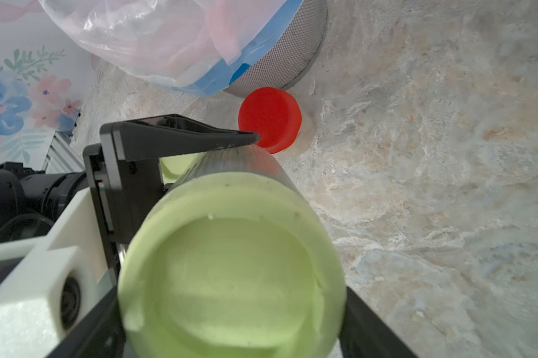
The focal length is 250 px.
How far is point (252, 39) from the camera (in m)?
0.209
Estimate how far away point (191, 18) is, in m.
0.168
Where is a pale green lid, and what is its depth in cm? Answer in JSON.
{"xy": [231, 280], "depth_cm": 8.8}
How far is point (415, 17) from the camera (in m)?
0.330
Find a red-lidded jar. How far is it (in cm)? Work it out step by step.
Pixel: (269, 119)
Edges: (243, 101), (297, 134)
Size in the image = √((297 − 243)² + (134 − 101)²) = 63 px
Actual size ≈ 7.2 cm
Depth = focal length × actual size ÷ size in the image = 250 × 7.2 ÷ 63 = 28.6 cm
